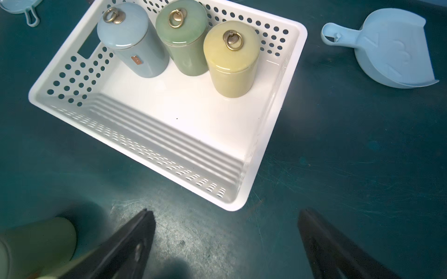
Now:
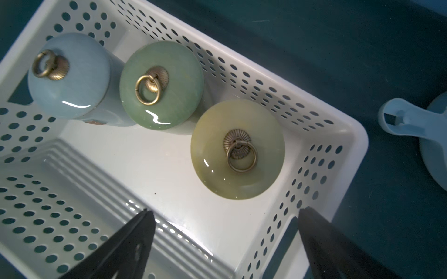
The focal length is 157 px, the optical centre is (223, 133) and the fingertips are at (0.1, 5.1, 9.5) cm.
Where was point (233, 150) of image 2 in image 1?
[228, 37]
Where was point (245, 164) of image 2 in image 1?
[236, 45]
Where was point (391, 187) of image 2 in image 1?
[344, 87]
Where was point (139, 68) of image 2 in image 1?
[168, 12]
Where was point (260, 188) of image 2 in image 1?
[247, 60]
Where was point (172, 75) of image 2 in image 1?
[188, 11]
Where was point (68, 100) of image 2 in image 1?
[123, 36]
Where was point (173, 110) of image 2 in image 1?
[191, 30]
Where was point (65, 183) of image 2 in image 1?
[107, 122]
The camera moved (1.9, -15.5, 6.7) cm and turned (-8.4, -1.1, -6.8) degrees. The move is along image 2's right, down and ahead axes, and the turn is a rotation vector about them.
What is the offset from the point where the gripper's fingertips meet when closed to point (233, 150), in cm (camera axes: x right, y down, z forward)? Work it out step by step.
In image 1: (228, 37)
Lens distortion: small, but non-square pixels can throw off triangulation
Depth ≈ 12.1 cm
Right of the camera = (x − centre x) × depth ÷ focal length = (233 − 223) × 12.1 ÷ 157 = 0.8 cm
Down from the camera = (y − centre y) × depth ÷ focal length = (150 − 133) × 12.1 ÷ 157 = 1.3 cm
Offset = (right, down, depth) − fingertips = (0.8, 1.3, 12.1) − (0.1, 5.1, 9.5) = (0.7, -3.8, 2.6) cm
Would closing now pinch that exact spot? no
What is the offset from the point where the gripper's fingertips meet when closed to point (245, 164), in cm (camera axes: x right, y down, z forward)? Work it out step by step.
In image 1: (236, 45)
Lens distortion: small, but non-square pixels can throw off triangulation
Depth ≈ 12.3 cm
Right of the camera = (x − centre x) × depth ÷ focal length = (245 − 223) × 12.3 ÷ 157 = 1.7 cm
Down from the camera = (y − centre y) × depth ÷ focal length = (164 − 133) × 12.3 ÷ 157 = 2.4 cm
Offset = (right, down, depth) − fingertips = (1.7, 2.4, 12.3) − (0.1, 5.1, 9.5) = (1.6, -2.7, 2.8) cm
Would closing now pinch that exact spot? no
